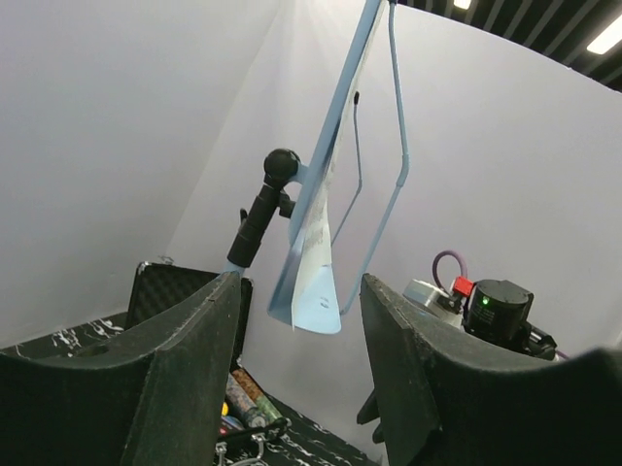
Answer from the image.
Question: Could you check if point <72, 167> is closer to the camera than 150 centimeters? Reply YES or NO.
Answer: YES

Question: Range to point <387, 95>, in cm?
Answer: 86.2 centimeters

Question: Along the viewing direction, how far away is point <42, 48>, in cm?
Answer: 53.4 centimeters

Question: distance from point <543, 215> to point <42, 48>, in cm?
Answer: 92.6 centimeters

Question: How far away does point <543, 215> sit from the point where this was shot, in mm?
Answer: 775 millimeters

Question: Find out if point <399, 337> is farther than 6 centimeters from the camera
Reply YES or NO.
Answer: YES

